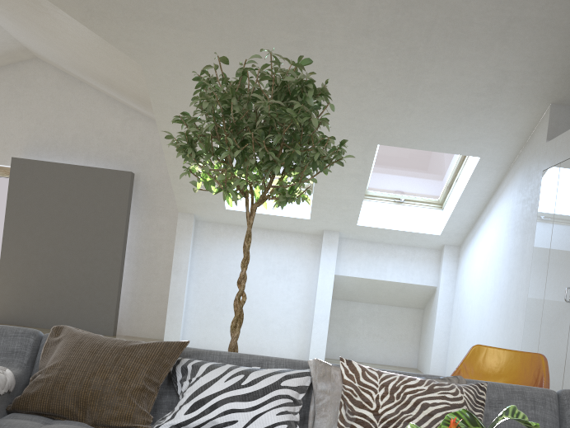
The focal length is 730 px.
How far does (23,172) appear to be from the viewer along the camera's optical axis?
33.5 ft

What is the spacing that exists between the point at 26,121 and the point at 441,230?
5.92 meters

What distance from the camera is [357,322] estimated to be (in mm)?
10220

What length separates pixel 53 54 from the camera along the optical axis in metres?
9.45

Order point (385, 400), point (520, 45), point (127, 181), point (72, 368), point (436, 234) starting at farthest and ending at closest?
point (127, 181) > point (436, 234) > point (520, 45) > point (72, 368) > point (385, 400)

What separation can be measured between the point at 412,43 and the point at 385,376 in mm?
4091

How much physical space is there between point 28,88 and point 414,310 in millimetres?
6207

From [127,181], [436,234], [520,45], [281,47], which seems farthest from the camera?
[127,181]

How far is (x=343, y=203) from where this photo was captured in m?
8.65

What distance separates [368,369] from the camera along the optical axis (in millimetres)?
2595

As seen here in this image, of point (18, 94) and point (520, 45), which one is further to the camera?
point (18, 94)

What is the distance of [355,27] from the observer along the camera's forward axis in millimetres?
6022

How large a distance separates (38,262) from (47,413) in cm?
787

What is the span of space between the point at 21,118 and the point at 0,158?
63 centimetres

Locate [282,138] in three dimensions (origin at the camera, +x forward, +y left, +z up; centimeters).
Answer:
(319, 1, 32)

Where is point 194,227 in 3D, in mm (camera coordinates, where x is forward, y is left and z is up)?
(9546, 1155, -179)

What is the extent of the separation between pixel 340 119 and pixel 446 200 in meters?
2.37

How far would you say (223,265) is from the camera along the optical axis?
9.49 meters

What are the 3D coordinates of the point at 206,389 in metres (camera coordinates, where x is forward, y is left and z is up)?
(2.60, 0.28, -0.63)

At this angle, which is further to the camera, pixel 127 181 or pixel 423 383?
pixel 127 181

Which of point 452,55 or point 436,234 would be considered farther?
point 436,234

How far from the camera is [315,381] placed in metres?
2.77

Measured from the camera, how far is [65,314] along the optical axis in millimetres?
10004
